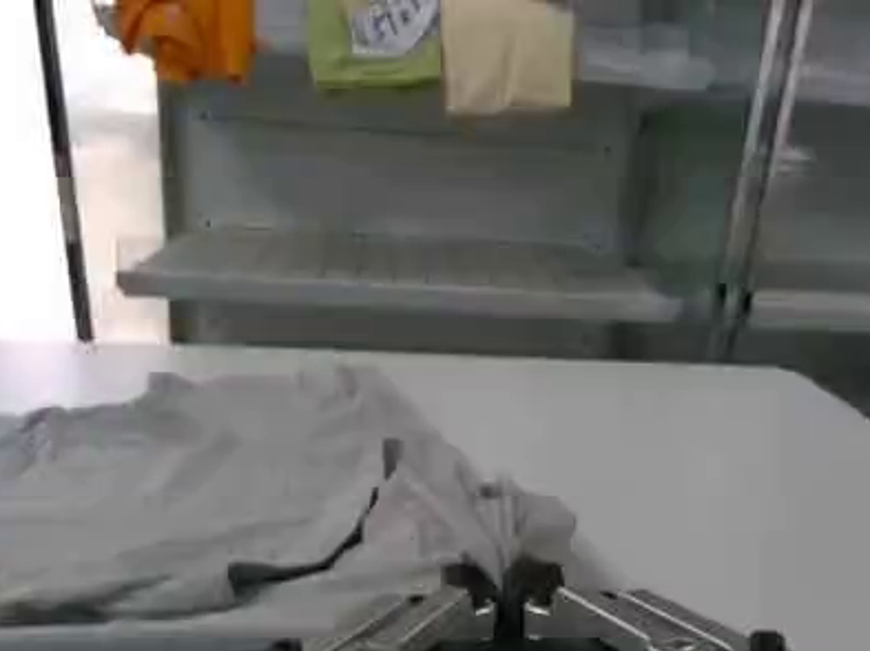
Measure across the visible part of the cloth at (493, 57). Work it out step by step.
True size ≈ 18.9 cm
Opposite edges: (443, 57), (572, 57)
Size in pixels = 572 - 443 = 129 px
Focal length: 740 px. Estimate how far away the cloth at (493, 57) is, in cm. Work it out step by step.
Depth = focal length × true size / size in pixels = 740 × 18.9 / 129 = 108.4 cm
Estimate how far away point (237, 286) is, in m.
1.134
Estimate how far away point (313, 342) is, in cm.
155.1
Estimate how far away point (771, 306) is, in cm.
126.5
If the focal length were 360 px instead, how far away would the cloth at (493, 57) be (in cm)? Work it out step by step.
Depth = focal length × true size / size in pixels = 360 × 18.9 / 129 = 52.7 cm
